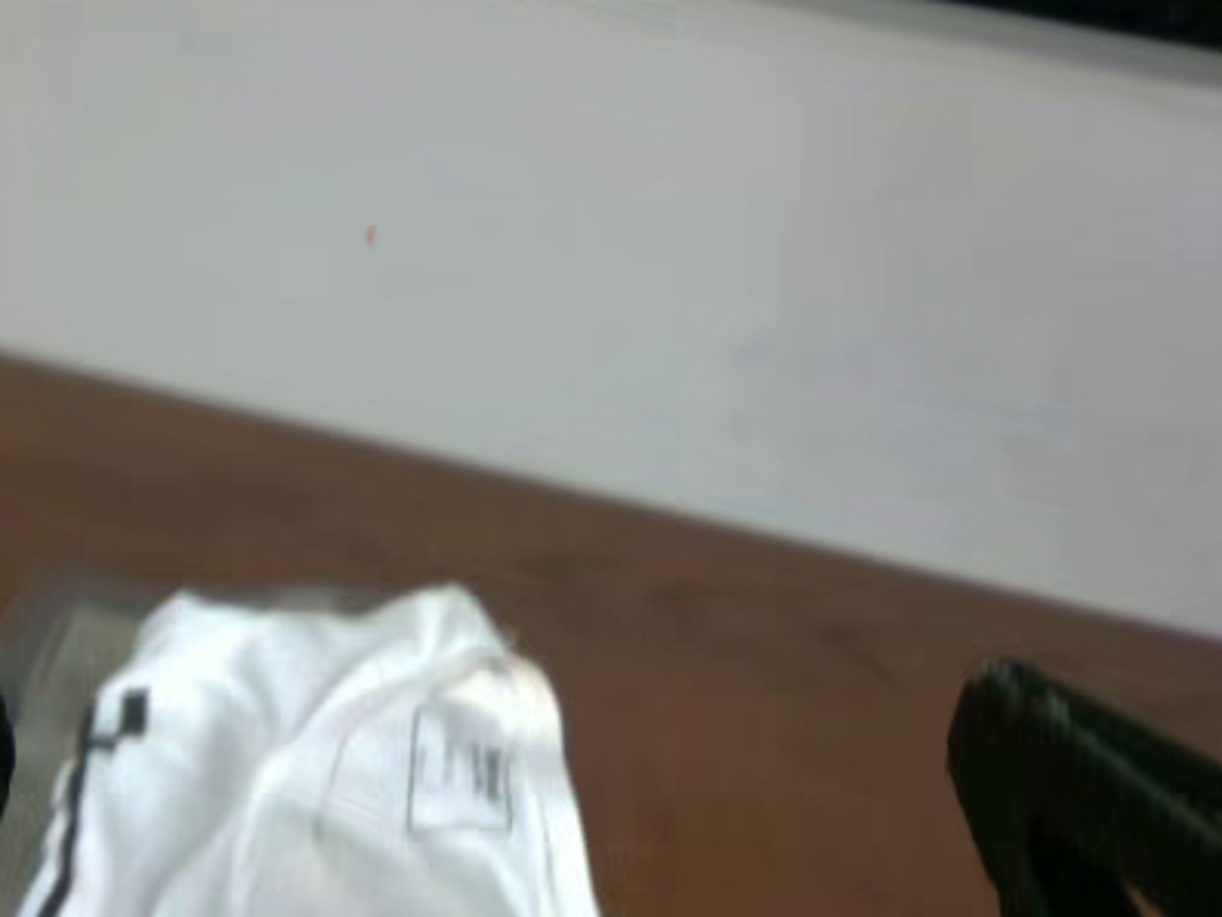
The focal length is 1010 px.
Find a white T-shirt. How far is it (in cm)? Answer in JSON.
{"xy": [316, 773], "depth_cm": 39.7}
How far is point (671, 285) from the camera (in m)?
0.68
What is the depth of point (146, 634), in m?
0.41
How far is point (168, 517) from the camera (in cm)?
65.9
